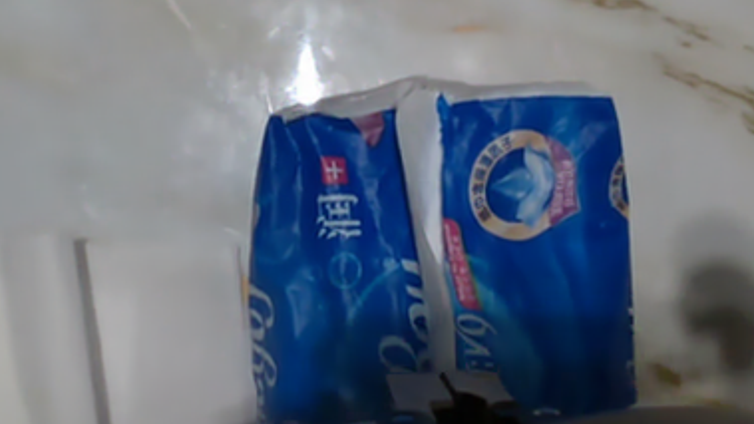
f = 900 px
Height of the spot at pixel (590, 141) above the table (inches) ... 1.6
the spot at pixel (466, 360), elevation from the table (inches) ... 1.8
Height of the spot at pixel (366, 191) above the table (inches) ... 1.5
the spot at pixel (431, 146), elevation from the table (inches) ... 1.9
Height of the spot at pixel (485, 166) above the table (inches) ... 1.8
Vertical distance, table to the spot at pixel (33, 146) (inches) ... 0.0
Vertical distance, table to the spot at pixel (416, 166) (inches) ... 1.9
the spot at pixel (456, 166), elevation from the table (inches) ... 1.8
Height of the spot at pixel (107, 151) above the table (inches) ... 0.0
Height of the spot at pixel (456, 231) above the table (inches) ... 1.8
